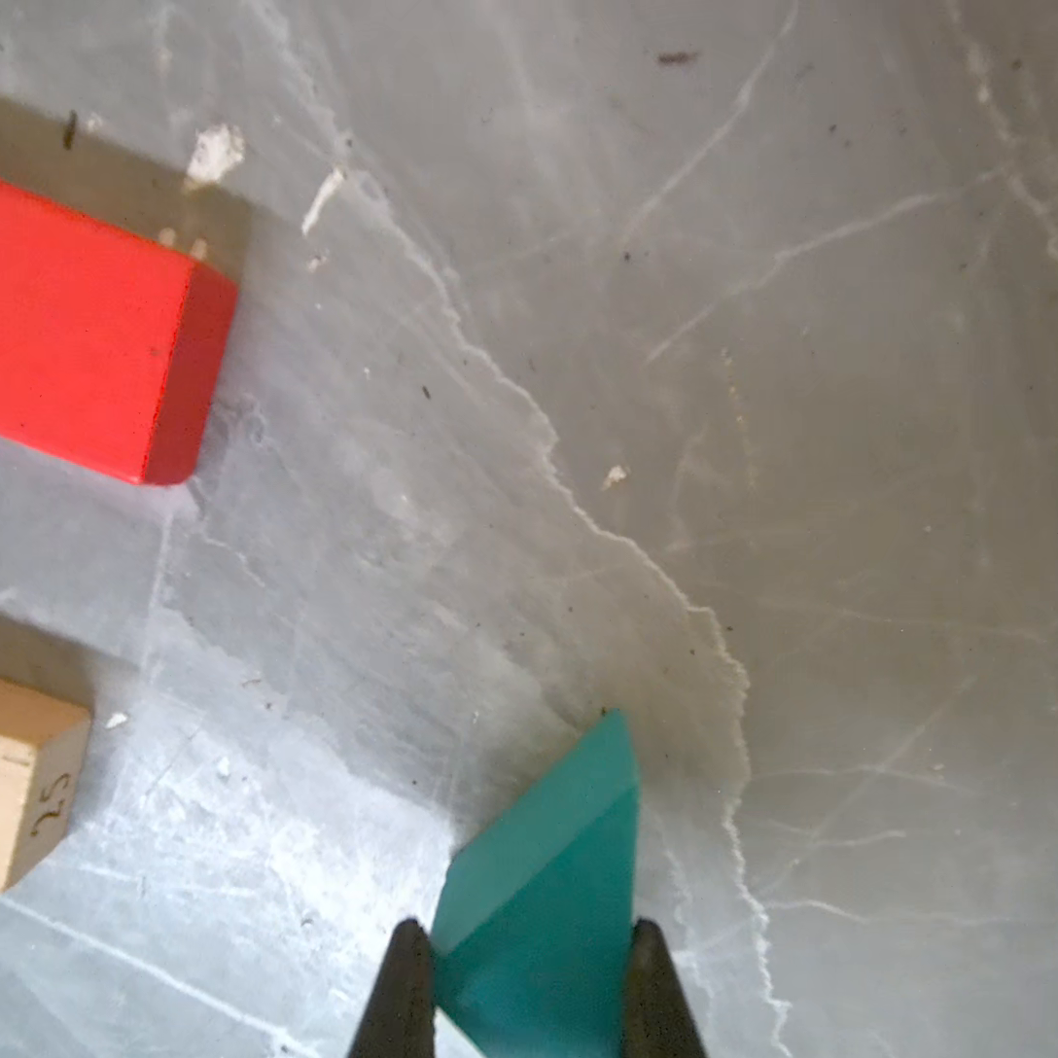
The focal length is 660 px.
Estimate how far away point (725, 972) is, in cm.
11.9
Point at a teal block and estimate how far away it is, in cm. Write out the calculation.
Location: (530, 934)
Edge pixels: (433, 927), (630, 940)
Size in pixels = √((630 − 433)² + (940 − 927)²) = 197 px
True size ≈ 2.7 cm
Depth = focal length × true size / size in pixels = 660 × 2.7 / 197 = 9.0 cm
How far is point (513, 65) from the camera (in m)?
0.096
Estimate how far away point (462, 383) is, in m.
0.103
